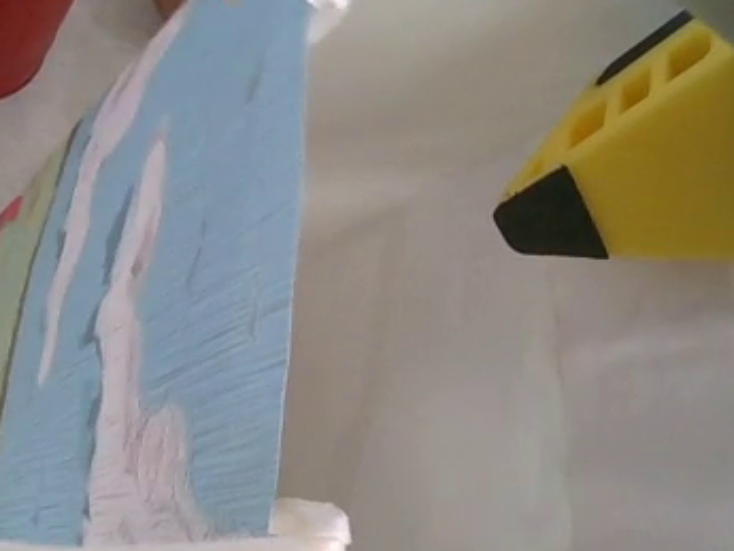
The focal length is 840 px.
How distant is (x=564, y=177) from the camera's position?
0.184 m

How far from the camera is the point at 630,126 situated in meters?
0.172

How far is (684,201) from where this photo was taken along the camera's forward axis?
181 mm

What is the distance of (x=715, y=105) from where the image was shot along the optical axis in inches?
6.44

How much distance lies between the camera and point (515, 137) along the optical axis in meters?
0.252

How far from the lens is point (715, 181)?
0.175 meters

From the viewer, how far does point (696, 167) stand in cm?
17.4

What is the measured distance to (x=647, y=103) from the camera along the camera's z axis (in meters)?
0.169
